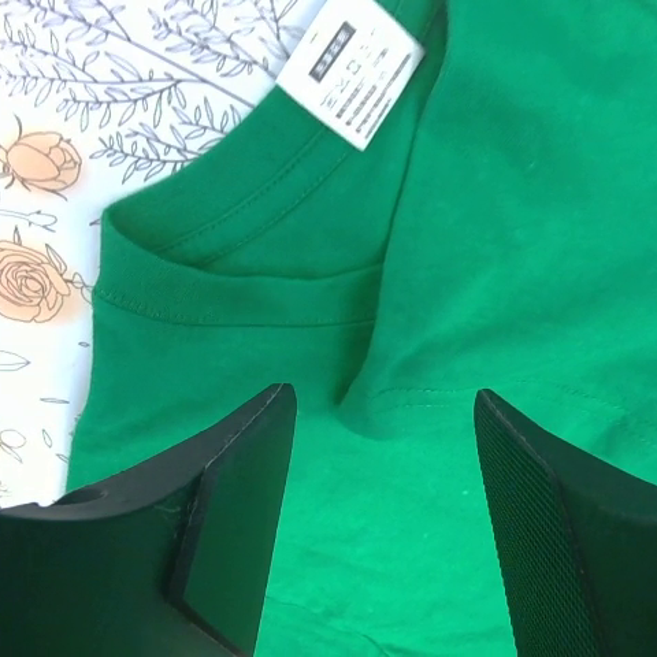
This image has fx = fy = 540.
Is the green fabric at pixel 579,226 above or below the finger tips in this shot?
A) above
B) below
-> A
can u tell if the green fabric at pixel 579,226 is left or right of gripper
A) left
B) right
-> B
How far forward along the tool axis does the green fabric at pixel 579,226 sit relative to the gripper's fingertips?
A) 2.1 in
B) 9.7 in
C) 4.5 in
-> A
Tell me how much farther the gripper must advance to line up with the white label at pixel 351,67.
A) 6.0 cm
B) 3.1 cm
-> A
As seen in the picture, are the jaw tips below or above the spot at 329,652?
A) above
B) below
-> A
